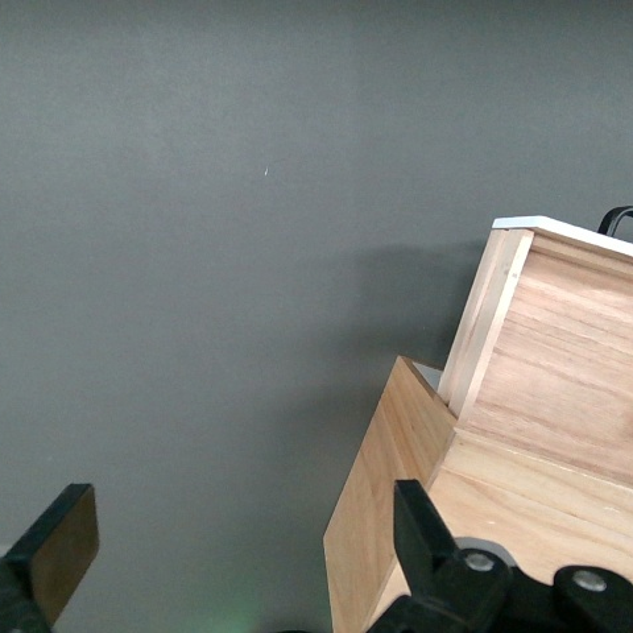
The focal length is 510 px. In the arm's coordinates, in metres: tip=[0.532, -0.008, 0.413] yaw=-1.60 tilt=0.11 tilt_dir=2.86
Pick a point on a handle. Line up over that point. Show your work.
Handle: pixel (613, 216)
Going straight down, the gripper lands at: (281, 303)
Error right in the image ≈ 0.276 m
Error up in the image ≈ 0.092 m
Image right, in the arm's axes = (cos(yaw), sin(yaw)) = (cos(-1.60), sin(-1.60)) = (-0.029, -1.000)
Image up, in the arm's axes = (-sin(yaw), cos(yaw)) = (1.000, -0.029)
Move = error right × image right + error up × image up = 0.276 × (-0.029, -1.000) + 0.092 × (1.000, -0.029) = (0.084, -0.279) m
Target = tip + move = (0.532, -0.008) + (0.084, -0.279) = (0.616, -0.287) m
Length of the move = √(0.084² + (-0.279)²) = 0.291 m
Lined up before moving (within 0.02 m)? 0.291 ≥ 0.02, so no
